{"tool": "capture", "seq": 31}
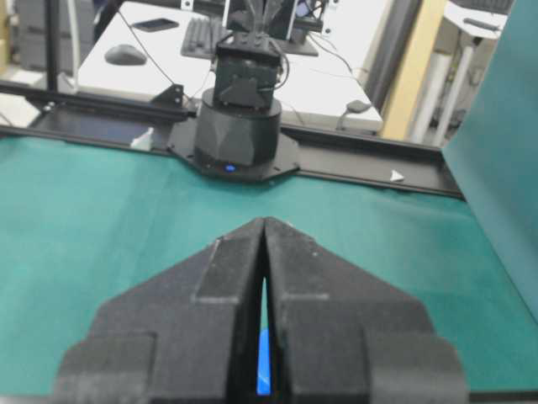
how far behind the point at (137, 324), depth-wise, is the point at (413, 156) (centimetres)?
79.6cm
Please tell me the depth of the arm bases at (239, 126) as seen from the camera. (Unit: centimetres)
70.0cm
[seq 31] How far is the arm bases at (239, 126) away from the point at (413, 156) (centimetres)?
32.4cm
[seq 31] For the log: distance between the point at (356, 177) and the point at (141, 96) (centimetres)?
40.8cm
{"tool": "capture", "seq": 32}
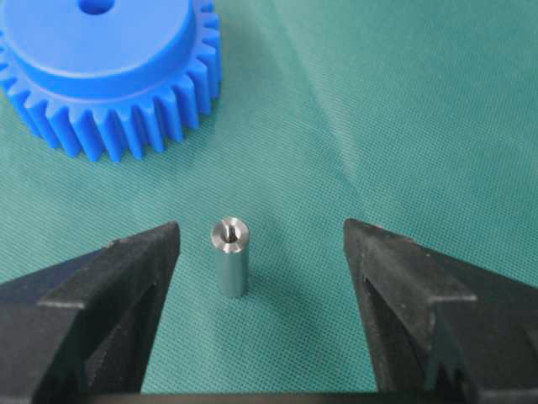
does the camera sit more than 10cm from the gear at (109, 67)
yep
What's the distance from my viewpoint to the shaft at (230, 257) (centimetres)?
15.7cm
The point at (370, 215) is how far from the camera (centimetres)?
20.7cm
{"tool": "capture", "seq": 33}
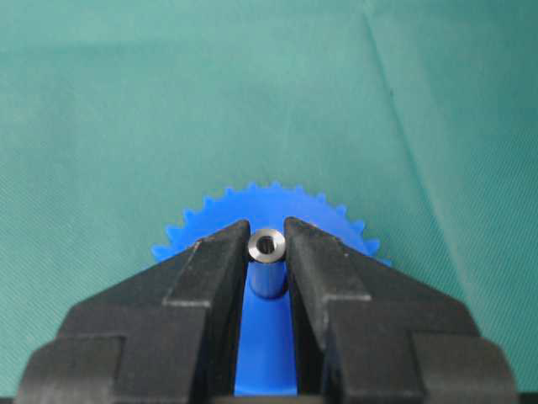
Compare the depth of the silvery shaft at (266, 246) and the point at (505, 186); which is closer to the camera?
the silvery shaft at (266, 246)
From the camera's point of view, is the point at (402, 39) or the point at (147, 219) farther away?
the point at (402, 39)
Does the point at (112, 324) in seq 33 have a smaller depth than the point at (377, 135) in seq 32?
yep
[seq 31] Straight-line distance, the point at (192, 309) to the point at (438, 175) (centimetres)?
80.5cm
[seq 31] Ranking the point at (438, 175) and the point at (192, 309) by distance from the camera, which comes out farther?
the point at (438, 175)
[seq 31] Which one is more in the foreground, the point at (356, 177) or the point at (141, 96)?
the point at (356, 177)
